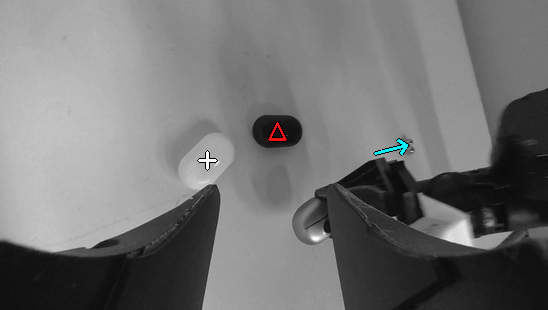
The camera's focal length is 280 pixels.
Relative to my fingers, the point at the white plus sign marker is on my left.
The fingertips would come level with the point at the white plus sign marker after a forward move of 9.5 cm.
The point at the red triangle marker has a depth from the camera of 32.9 cm.
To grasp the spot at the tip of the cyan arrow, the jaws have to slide right.
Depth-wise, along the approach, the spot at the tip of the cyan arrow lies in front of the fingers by 24.2 cm.
